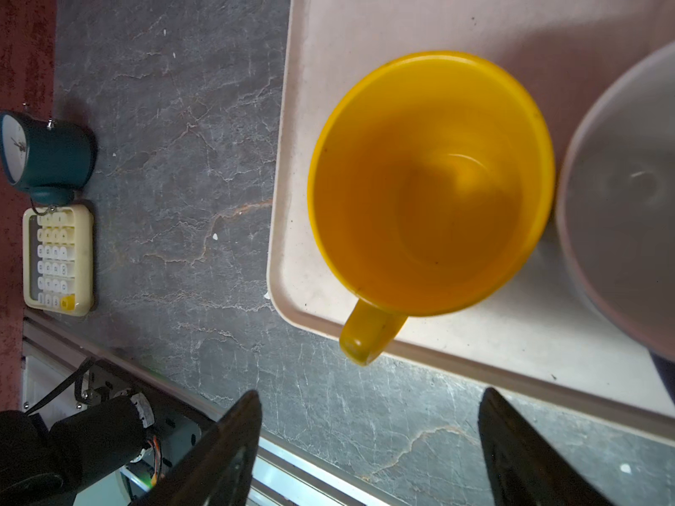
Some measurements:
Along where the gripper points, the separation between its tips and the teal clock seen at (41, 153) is 25.5 centimetres.
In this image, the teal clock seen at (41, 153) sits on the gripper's left.
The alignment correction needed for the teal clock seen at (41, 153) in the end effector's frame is 35.9 centimetres to the left and 3.6 centimetres up.
